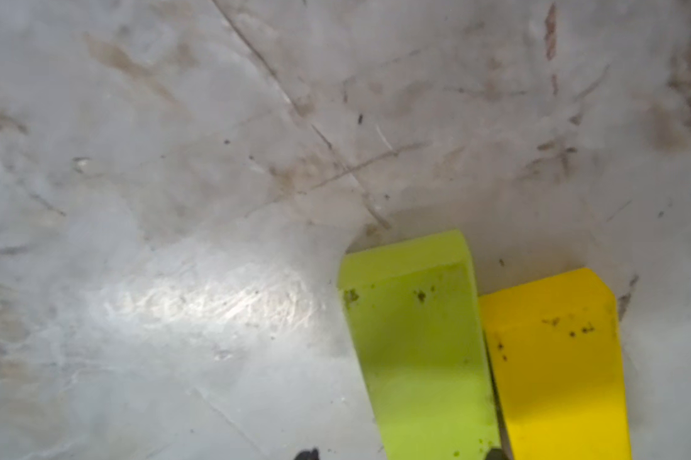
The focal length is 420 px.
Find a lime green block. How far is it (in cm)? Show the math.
Position in the image: (409, 295)
Opposite edges: (362, 375), (484, 348)
Size in pixels = sqrt((484 - 362)^2 + (375 - 348)^2) = 125 px
Actual size: about 2.8 cm
Depth = focal length * actual size / size in pixels = 420 * 2.8 / 125 = 9.4 cm
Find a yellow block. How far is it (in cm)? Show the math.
Position in the image: (551, 319)
Opposite edges: (500, 403), (622, 377)
Size in pixels = sqrt((622 - 500)^2 + (403 - 377)^2) = 125 px
Actual size: about 2.9 cm
Depth = focal length * actual size / size in pixels = 420 * 2.9 / 125 = 9.7 cm
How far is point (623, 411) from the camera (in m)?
0.102
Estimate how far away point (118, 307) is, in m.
0.108
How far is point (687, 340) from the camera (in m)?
0.115
